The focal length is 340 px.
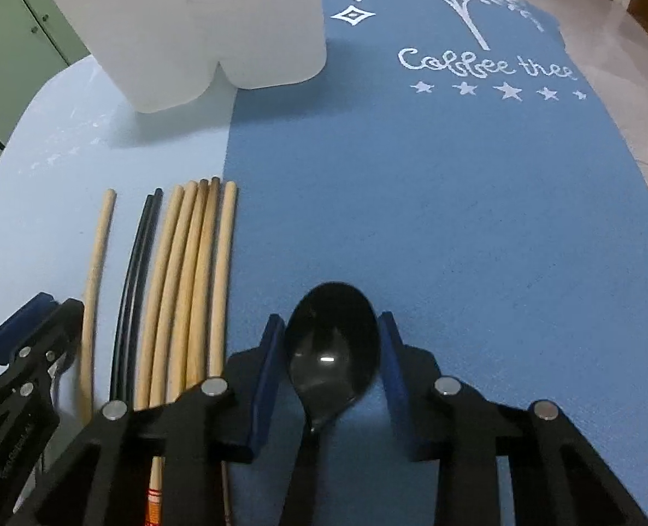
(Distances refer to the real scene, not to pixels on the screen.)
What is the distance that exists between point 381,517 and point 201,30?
0.251 metres

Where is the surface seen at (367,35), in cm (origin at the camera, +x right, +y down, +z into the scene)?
(3.0, -15.7, 19.2)

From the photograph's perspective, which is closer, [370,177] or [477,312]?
[477,312]

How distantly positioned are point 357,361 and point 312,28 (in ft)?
0.548

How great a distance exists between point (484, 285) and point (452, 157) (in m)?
0.065

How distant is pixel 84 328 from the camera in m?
0.138

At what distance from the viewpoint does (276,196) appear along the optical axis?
6.00 inches

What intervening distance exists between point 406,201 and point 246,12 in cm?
12.5

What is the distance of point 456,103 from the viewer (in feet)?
0.525

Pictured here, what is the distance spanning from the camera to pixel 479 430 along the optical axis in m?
0.063

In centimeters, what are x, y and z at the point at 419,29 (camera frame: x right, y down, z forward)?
(6.8, -16.5, 18.9)

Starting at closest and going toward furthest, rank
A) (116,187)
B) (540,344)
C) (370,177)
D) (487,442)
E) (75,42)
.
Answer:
(487,442) → (540,344) → (370,177) → (116,187) → (75,42)

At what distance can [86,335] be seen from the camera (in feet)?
0.449

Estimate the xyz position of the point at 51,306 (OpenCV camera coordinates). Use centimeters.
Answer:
(-15.7, 2.8, 14.4)

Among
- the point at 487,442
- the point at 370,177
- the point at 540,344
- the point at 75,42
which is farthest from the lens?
the point at 75,42

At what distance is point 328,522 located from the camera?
100 millimetres

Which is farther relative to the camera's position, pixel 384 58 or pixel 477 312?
pixel 384 58

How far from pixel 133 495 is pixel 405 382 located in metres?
0.075

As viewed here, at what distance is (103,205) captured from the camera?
0.165 meters

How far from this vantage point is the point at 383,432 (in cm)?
11.1

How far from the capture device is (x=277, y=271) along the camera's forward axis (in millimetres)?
139

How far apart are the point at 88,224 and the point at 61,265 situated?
0.031 m

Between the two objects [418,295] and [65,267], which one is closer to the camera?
[418,295]
